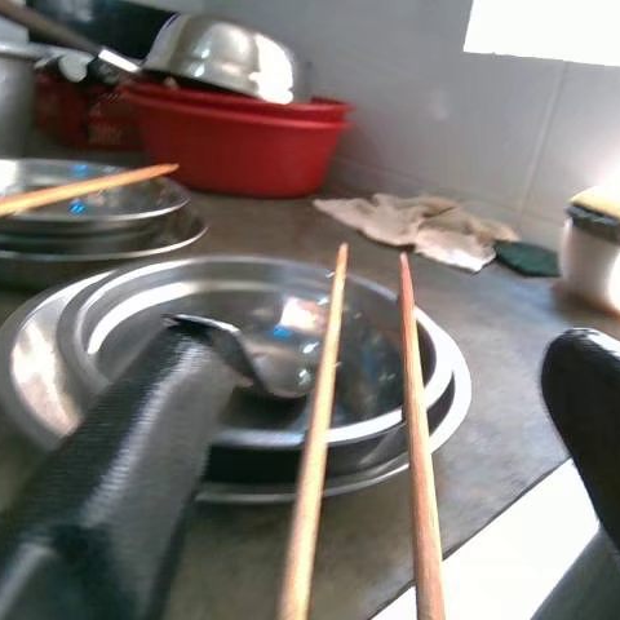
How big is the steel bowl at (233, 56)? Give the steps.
Real size: about 17.7 cm
Edges: (157, 37), (306, 75)
Size in pixels = sqrt((306 - 157)^2 + (75 - 37)^2) = 154 px
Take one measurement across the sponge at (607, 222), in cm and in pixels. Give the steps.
Real size: about 3.2 cm
Edges: (600, 237), (619, 198)
Size in pixels = sqrt((619 - 600)^2 + (237 - 198)^2) = 43 px
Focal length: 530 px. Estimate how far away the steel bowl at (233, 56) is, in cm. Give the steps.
Depth = focal length * real size / size in pixels = 530 * 17.7 / 154 = 60.9 cm
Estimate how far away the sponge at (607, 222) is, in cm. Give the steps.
Depth = focal length * real size / size in pixels = 530 * 3.2 / 43 = 39.4 cm
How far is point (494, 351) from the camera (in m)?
0.326
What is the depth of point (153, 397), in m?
0.068
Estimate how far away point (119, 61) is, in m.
0.539
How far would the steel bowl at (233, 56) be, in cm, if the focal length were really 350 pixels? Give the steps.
Depth = focal length * real size / size in pixels = 350 * 17.7 / 154 = 40.2 cm
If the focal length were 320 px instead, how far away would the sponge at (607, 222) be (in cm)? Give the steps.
Depth = focal length * real size / size in pixels = 320 * 3.2 / 43 = 23.8 cm
